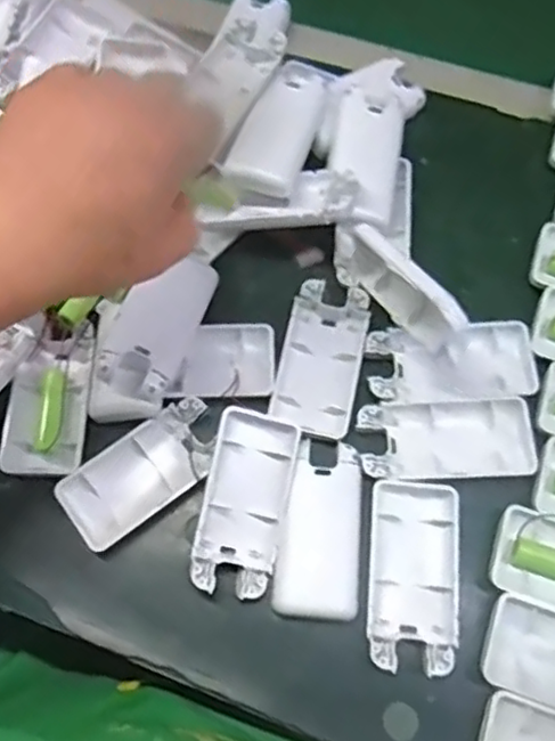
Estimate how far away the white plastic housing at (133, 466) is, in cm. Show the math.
Opposite edges: (63, 510), (207, 407)
Physical size ≈ 9.9 cm
Size in pixels = √((207 - 63)² + (510 - 407)²) = 177 px
Focal length ≈ 710 px
Depth = focal length × physical size / size in pixels = 710 × 9.9 / 177 = 39.7 cm
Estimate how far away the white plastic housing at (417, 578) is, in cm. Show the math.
Opposite edges: (439, 483), (429, 677)
Physical size ≈ 10.2 cm
Size in pixels = √((439 - 429)² + (677 - 483)²) = 194 px
Depth = focal length × physical size / size in pixels = 710 × 10.2 / 194 = 37.3 cm
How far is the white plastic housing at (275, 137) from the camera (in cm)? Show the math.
Opposite edges: (308, 65), (249, 190)
Physical size ≈ 8.6 cm
Size in pixels = √((308 - 249)² + (190 - 65)²) = 138 px
Depth = focal length × physical size / size in pixels = 710 × 8.6 / 138 = 44.2 cm
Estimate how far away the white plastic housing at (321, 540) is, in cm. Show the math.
Opposite edges: (339, 443), (321, 619)
Physical size ≈ 9.6 cm
Size in pixels = √((339 - 321)² + (619 - 443)²) = 177 px
Depth = focal length × physical size / size in pixels = 710 × 9.6 / 177 = 38.5 cm
